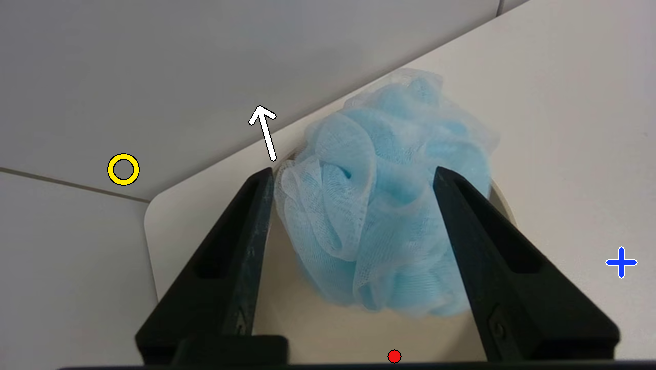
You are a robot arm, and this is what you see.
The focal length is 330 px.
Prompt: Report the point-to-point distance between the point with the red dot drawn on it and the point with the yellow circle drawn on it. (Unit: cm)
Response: 28.9

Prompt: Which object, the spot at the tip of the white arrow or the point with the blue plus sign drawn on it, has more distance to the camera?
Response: spot at the tip of the white arrow

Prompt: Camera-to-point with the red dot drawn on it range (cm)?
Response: 25.1

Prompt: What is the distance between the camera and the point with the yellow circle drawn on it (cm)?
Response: 30.9

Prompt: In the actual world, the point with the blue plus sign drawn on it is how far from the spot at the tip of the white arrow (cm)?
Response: 29.9

